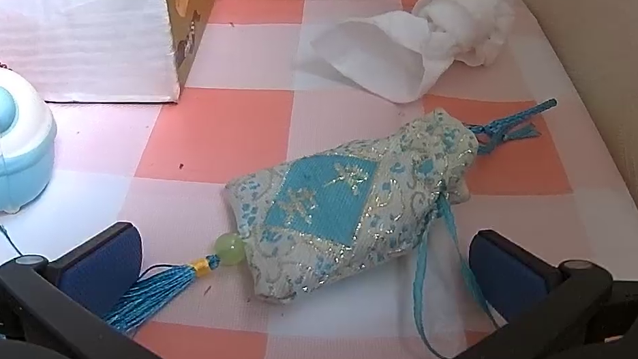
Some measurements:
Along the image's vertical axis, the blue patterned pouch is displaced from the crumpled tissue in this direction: down.
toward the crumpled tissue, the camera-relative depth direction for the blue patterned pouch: farther
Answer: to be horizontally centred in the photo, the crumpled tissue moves left.
